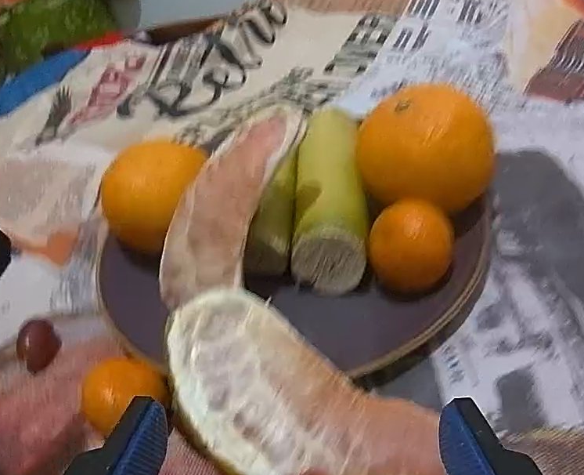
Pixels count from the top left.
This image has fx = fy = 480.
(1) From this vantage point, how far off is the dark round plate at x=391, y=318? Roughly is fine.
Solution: ~8 inches
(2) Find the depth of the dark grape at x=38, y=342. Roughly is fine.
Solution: ~8 inches
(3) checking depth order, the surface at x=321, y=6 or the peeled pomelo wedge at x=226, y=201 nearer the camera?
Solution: The peeled pomelo wedge at x=226, y=201
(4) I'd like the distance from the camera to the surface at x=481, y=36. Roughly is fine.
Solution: ~18 inches
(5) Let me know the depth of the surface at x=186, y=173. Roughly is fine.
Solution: ~9 inches
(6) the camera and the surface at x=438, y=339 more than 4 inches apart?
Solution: Yep
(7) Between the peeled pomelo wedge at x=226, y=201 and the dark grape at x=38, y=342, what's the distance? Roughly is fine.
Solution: ~4 inches
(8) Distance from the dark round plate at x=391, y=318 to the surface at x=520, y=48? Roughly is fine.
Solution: ~13 inches
